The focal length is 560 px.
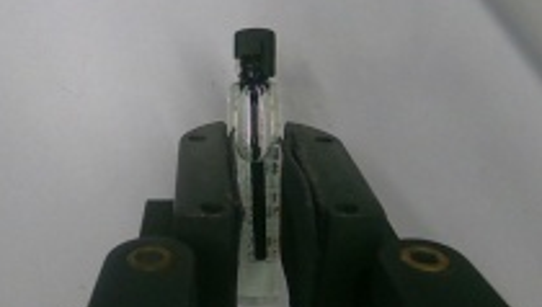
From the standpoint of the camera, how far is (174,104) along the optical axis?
12.5cm

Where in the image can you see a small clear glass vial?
[256, 150]

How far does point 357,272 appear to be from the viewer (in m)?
0.078

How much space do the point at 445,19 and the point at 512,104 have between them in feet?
0.077

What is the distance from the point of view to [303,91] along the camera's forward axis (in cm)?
12.6

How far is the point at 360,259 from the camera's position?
7.7 cm

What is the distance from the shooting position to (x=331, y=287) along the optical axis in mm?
79

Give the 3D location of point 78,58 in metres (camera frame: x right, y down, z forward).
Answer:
(-0.044, -0.022, 0.125)

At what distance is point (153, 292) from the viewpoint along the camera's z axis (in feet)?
0.208

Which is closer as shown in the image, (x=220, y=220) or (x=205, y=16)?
(x=220, y=220)

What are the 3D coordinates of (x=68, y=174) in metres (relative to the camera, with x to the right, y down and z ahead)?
(-0.046, 0.005, 0.122)

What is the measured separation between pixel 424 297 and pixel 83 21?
3.85 inches

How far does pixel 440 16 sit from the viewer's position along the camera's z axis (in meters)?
0.129

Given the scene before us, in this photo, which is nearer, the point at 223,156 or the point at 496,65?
the point at 223,156

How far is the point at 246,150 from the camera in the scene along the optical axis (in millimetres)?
95

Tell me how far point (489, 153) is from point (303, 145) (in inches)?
2.08

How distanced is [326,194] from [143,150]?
57 millimetres
